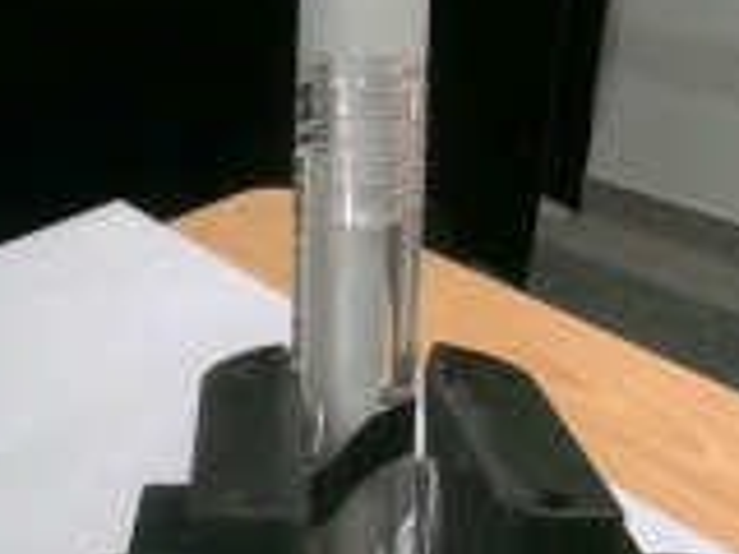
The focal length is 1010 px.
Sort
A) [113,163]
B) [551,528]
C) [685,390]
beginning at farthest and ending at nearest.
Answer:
[113,163], [685,390], [551,528]

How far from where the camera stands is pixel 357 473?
10.1cm

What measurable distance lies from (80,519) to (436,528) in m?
0.228

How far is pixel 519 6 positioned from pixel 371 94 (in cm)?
112.5

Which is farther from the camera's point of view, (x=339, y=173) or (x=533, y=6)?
(x=533, y=6)

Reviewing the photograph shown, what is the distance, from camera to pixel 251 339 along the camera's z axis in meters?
0.395

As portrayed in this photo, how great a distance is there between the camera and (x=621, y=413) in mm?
389

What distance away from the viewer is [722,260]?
1761 millimetres

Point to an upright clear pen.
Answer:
(357,399)

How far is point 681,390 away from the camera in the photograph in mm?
402

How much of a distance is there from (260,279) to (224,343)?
3.14 inches

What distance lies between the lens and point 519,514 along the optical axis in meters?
0.077

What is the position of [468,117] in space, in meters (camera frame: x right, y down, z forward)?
(0.116, -0.189, 1.250)

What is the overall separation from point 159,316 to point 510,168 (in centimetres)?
93.3

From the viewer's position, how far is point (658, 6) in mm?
1689

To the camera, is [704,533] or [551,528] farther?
[704,533]

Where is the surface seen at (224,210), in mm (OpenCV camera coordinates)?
(-78, -35, 533)

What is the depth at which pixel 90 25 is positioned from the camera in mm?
746
